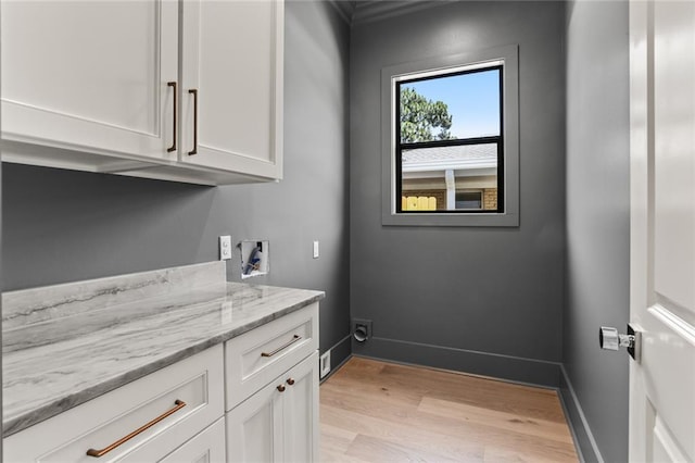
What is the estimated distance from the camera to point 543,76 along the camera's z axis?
2.52m

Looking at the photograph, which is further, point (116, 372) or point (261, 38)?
point (261, 38)

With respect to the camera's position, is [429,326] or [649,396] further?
[429,326]

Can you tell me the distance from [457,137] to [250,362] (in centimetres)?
234

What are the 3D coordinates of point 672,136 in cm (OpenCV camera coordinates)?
(57, -17, 67)

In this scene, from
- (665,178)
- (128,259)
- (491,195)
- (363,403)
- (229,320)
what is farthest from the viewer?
(491,195)

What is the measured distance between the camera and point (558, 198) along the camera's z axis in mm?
2498

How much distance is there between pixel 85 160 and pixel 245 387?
0.79 m

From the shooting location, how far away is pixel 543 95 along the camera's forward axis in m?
2.52

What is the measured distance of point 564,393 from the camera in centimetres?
229

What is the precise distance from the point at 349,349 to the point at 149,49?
2513mm

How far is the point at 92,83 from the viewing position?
3.00ft

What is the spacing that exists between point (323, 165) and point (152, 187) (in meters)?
1.37

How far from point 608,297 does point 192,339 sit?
1.44 meters

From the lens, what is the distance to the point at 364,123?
3023 mm

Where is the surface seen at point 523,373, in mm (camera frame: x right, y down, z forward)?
(1202, 965, 2588)

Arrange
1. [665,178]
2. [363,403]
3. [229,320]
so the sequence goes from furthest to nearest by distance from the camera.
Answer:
[363,403]
[229,320]
[665,178]

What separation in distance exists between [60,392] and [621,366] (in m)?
1.53

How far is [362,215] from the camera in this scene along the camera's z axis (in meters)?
3.05

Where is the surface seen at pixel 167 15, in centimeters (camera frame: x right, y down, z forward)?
(-51, -61, 107)

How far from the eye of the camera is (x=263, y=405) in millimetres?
1166

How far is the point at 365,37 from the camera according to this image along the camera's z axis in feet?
9.94

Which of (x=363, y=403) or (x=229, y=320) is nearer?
(x=229, y=320)
